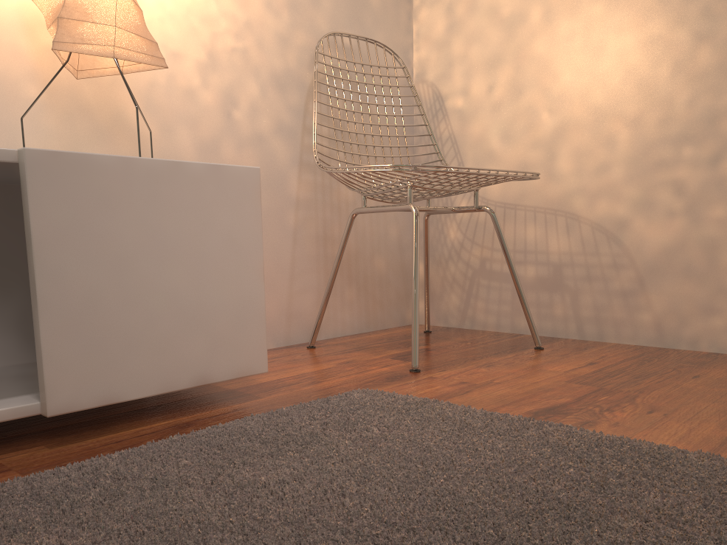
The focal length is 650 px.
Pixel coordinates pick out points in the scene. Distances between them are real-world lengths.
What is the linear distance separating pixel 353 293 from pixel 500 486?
4.54 feet

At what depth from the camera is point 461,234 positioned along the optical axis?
7.14 feet

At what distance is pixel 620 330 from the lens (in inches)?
71.9

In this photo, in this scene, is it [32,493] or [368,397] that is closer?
[32,493]

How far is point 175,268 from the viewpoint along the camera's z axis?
3.63 feet

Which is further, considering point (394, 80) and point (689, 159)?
point (394, 80)

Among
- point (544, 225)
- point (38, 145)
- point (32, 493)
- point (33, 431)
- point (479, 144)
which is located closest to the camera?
point (32, 493)

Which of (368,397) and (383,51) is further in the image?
(383,51)

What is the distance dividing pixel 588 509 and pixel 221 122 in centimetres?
136

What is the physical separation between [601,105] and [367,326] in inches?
37.3

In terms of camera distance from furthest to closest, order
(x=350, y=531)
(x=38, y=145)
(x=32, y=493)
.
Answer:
(x=38, y=145) > (x=32, y=493) > (x=350, y=531)

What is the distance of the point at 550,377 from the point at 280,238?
2.79ft

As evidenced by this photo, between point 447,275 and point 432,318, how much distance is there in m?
0.16

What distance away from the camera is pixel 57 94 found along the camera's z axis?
4.63 feet

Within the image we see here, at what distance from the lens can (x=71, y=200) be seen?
0.98 m

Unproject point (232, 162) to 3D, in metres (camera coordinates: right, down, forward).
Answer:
(-0.34, -0.29, 1.74)

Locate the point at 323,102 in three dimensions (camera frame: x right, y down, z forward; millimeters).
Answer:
(-117, -500, 1975)

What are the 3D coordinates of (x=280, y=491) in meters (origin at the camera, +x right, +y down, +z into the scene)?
(-0.09, 0.25, 0.72)

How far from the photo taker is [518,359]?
1615mm

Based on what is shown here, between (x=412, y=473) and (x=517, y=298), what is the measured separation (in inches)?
53.1

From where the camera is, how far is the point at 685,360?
1.56 meters

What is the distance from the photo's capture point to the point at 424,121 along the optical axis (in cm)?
205

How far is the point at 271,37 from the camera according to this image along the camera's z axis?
6.00 ft
